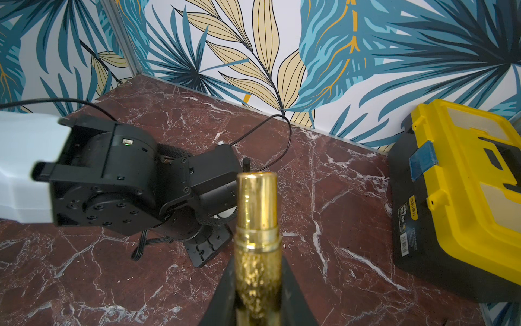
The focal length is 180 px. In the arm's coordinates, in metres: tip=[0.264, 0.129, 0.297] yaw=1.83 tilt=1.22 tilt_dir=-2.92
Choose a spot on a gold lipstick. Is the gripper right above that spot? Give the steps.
Gold lipstick: pixel (257, 203)
Where the gripper would land: (257, 265)
Offset right in the picture: about -0.004 m
Offset up in the picture: about 0.008 m
Picture right, in the arm's axes = (cos(yaw), sin(yaw)) = (cos(1.83), sin(1.83)) = (-0.256, 0.967)
Picture up, in the arm's axes = (-sin(yaw), cos(yaw)) = (-0.967, -0.256)
Move = offset right * picture right + offset up * picture up = -0.004 * (-0.256, 0.967) + 0.008 * (-0.967, -0.256) = (-0.007, -0.006) m
New position = tip + move = (0.264, 0.129) + (-0.007, -0.006) = (0.257, 0.123) m
Distance to move = sqrt((-0.007)^2 + (-0.006)^2) = 0.009 m
Lined up (within 0.02 m)? 0.009 < 0.02, so yes
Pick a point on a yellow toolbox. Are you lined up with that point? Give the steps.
Yellow toolbox: pixel (456, 181)
Where the gripper would land: (257, 265)
Offset right in the picture: about 0.326 m
Offset up in the picture: about 0.149 m
Picture right, in the arm's axes = (cos(yaw), sin(yaw)) = (cos(1.83), sin(1.83)) = (-0.256, 0.967)
Picture up, in the arm's axes = (-sin(yaw), cos(yaw)) = (-0.967, -0.256)
Move = offset right * picture right + offset up * picture up = 0.326 * (-0.256, 0.967) + 0.149 * (-0.967, -0.256) = (-0.228, 0.277) m
New position = tip + move = (0.264, 0.129) + (-0.228, 0.277) = (0.036, 0.406) m
Distance to move = sqrt((-0.228)^2 + 0.277^2) = 0.359 m
Lined up (within 0.02 m)? 0.359 >= 0.02, so no
